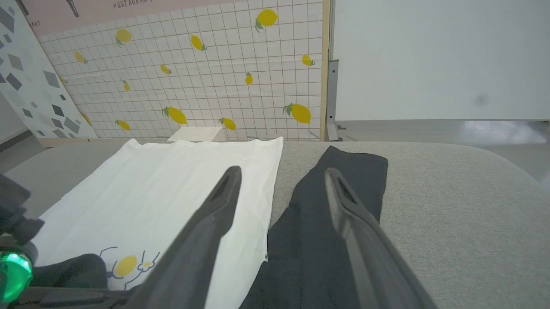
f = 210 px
[INFO] the spot at pixel (413, 12) compared to the spot at pixel (267, 252), nearer: the spot at pixel (267, 252)
[INFO] the spot at pixel (296, 289) depth (from camera): 18.7cm
[INFO] camera range to the spot at pixel (313, 101): 85.7cm
[INFO] est. distance the spot at pixel (159, 114) to the spot at pixel (313, 101): 74.1cm
[INFO] the spot at pixel (159, 114) z distance from camera: 103.2cm
[INFO] the spot at pixel (437, 212) depth: 25.3cm
[INFO] camera range to the spot at pixel (411, 68): 88.0cm
[INFO] true distance the spot at pixel (413, 12) to the spot at pixel (411, 68): 21.1cm
